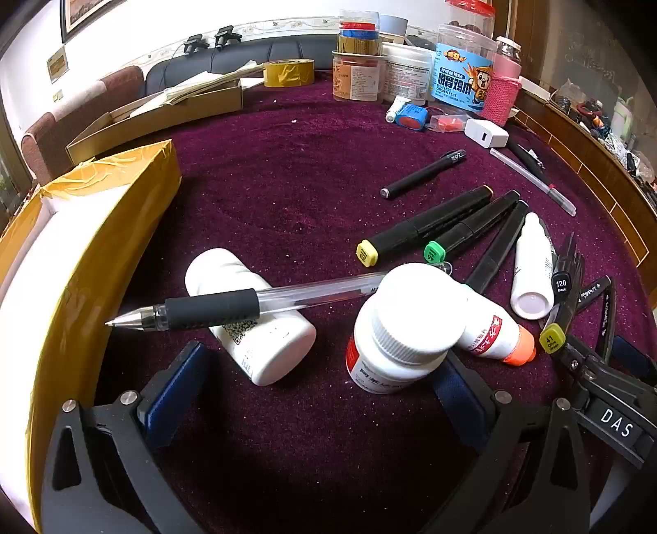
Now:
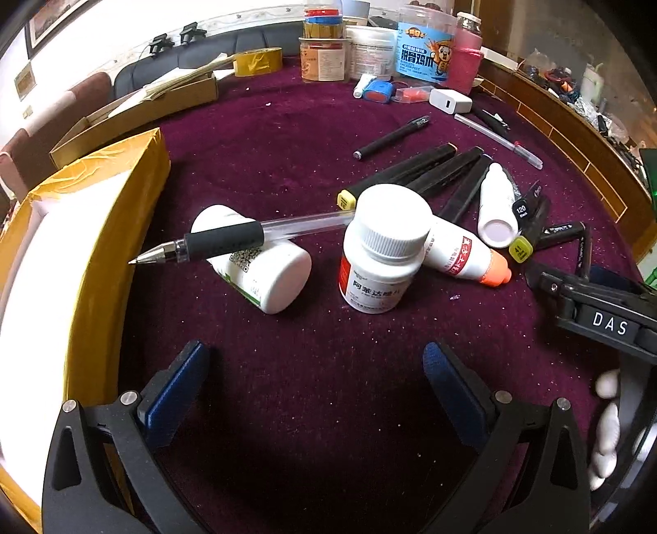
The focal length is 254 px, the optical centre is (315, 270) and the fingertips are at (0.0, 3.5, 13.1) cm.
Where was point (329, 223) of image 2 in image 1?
[342, 288]
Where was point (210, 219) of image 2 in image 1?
[204, 269]
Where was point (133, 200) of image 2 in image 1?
[128, 219]
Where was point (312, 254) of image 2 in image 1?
[318, 320]
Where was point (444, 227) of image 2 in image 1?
[474, 306]
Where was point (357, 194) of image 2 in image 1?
[379, 250]
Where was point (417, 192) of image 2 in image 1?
[448, 249]
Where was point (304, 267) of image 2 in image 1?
[306, 342]
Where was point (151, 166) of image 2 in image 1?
[156, 181]
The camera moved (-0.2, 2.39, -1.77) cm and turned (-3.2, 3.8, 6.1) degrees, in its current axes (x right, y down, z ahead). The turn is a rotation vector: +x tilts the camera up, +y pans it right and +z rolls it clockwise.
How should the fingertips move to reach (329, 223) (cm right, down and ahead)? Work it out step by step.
In image 1: (342, 288)
Lens distortion: small
With the camera's turn undone = (342, 288) rotated by (3.2, -3.8, -6.1) degrees = (326, 272)
Disparity in y = 272 − 223 = 49 px
Pixels from centre = 272 − 270 = 2 px
Depth = (focal length × move down − pixels from centre × move ahead) ÷ disparity = (254 × 2.39 − 2 × (-1.77)) ÷ 49 = (607.06 − (-3.54)) ÷ 49 = 610.6 ÷ 49 = 12.5 cm
Right of the camera = (x − centre x) × depth ÷ focal length = (329 − 315) × 12.5 ÷ 254 = 0.7 cm
Down from the camera = (y − centre y) × depth ÷ focal length = (223 − 270) × 12.5 ÷ 254 = -2.3 cm
From the fingertips = (right, down, depth) − fingertips = (0.7, -2.3, 12.5) − (0.0, 3.5, 13.1) = (0.7, -5.8, -0.6) cm
Between the fingers? no
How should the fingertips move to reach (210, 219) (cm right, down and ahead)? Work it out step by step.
In image 1: (204, 269)
Lens distortion: small
With the camera's turn undone = (204, 269) rotated by (3.2, -3.8, -6.1) degrees = (183, 268)
Disparity in y = 268 − 219 = 49 px
Pixels from centre = 268 − 270 = -2 px
Depth = (focal length × move down − pixels from centre × move ahead) ÷ disparity = (254 × 2.39 − (-2) × (-1.77)) ÷ 49 = (607.06 − 3.54) ÷ 49 = 603.52 ÷ 49 = 12.3 cm
Right of the camera ≈ -5.5 cm
Down from the camera ≈ -2.6 cm
From the fingertips = (right, down, depth) − fingertips = (-5.5, -2.6, 12.3) − (0.0, 3.5, 13.1) = (-5.5, -6.1, -0.8) cm
Between the fingers? no
